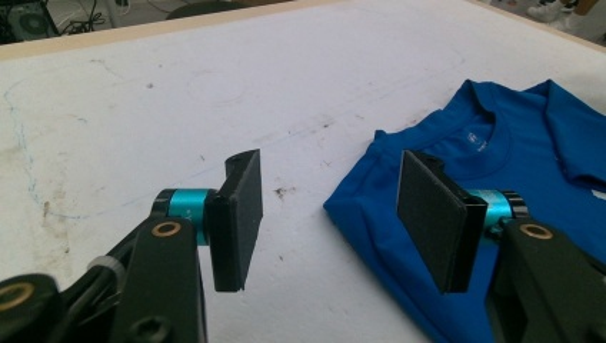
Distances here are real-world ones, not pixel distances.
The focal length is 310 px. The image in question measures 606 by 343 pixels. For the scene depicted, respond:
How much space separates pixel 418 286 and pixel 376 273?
0.020 m

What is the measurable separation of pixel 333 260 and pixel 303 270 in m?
0.017

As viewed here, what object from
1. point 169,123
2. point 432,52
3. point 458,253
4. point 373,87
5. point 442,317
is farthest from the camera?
point 432,52

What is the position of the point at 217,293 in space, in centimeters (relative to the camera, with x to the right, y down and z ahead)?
(-3.9, 5.7, 14.4)

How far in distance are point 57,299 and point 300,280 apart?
0.367 ft

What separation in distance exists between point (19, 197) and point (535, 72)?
0.488 meters

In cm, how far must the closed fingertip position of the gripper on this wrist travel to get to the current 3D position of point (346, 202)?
6.7

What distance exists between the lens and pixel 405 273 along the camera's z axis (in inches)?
5.91

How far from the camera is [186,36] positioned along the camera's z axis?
0.332m

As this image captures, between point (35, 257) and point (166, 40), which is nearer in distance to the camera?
point (35, 257)

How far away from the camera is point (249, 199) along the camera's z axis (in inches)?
3.54

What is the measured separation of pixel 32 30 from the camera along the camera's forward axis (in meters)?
1.231

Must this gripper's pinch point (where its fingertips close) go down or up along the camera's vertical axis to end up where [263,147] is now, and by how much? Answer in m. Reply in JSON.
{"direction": "up", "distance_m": 0.022}

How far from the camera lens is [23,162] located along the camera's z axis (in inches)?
7.37

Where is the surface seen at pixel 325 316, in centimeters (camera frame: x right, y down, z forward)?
(1.1, 6.7, 14.1)

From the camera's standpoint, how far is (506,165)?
0.738 feet

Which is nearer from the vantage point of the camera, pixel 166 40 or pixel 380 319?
pixel 380 319

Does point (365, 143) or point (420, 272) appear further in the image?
point (365, 143)

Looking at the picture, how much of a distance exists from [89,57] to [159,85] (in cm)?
8.4

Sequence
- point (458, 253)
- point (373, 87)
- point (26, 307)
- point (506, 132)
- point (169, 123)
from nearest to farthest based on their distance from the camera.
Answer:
point (26, 307) → point (458, 253) → point (169, 123) → point (506, 132) → point (373, 87)

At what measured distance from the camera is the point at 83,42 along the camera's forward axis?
30.3 centimetres

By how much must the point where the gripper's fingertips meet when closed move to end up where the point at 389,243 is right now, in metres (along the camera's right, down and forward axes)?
(0.035, 0.031, 0.048)

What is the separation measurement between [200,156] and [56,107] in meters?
0.122

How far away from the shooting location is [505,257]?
0.068 m

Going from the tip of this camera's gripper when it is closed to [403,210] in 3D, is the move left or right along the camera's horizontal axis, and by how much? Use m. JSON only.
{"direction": "right", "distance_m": 0.023}

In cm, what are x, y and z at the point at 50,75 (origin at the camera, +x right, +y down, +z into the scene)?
(-21.0, -8.0, 25.7)

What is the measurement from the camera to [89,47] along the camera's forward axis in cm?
29.5
